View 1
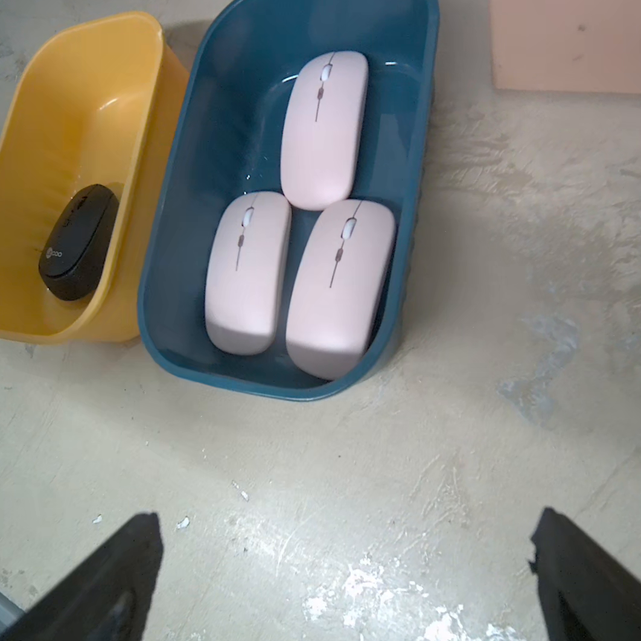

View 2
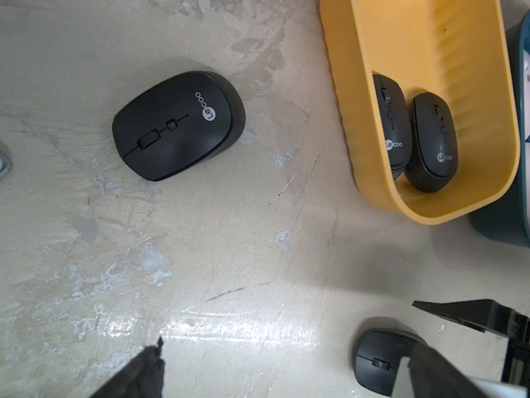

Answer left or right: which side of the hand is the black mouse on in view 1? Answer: left
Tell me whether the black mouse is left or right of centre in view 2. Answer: right
